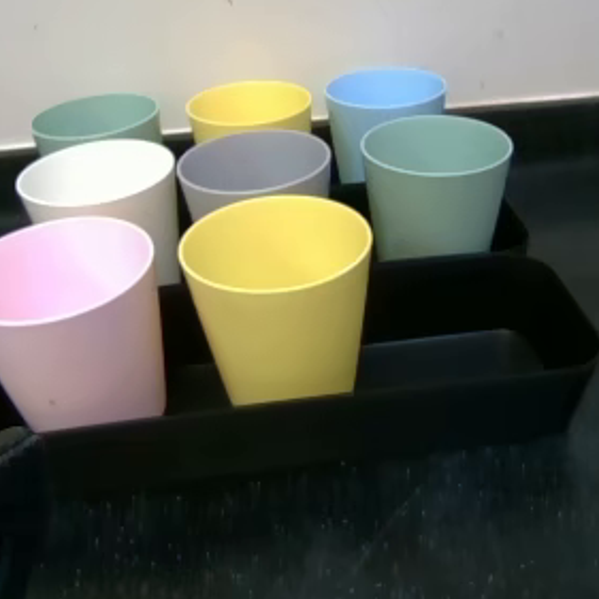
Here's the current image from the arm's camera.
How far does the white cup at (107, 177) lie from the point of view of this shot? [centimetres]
35.5 centimetres or so.
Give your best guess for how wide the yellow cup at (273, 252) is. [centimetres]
About 6.3 centimetres, judging by the image.
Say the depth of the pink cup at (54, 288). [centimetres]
It's about 29.4 centimetres away.
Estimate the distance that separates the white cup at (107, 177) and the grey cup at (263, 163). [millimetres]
About 80 millimetres, straight-line.
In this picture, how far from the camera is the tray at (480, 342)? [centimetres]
34.9 centimetres from the camera.
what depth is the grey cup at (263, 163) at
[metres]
The camera is 0.367 metres from the grey cup at (263, 163).
